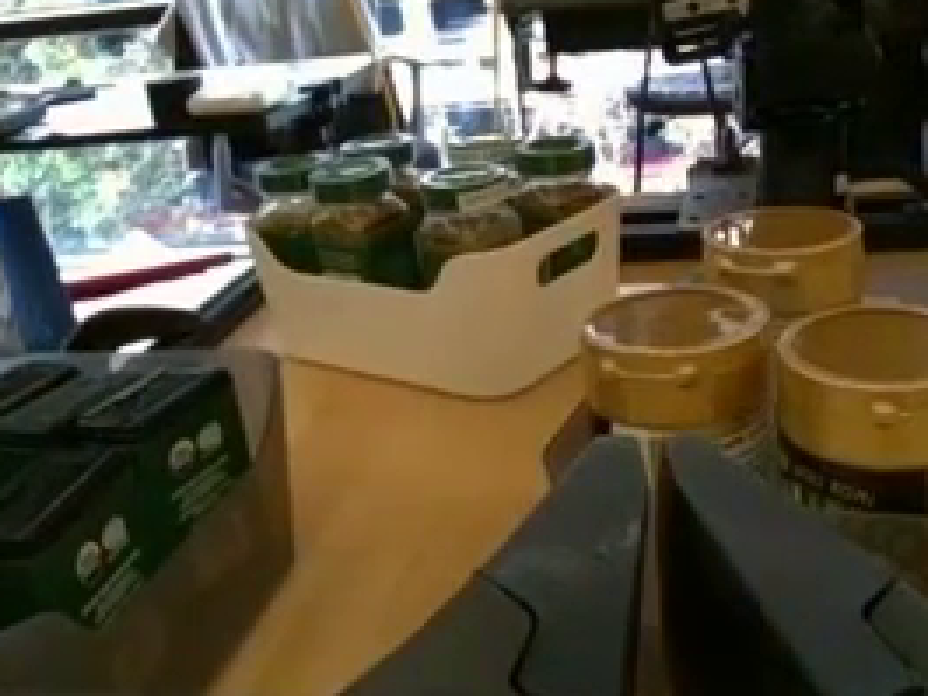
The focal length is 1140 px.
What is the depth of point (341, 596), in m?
0.424
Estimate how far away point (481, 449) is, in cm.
52.8
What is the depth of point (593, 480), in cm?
9.2
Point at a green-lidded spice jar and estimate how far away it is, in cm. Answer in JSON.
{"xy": [362, 229], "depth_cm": 59.2}
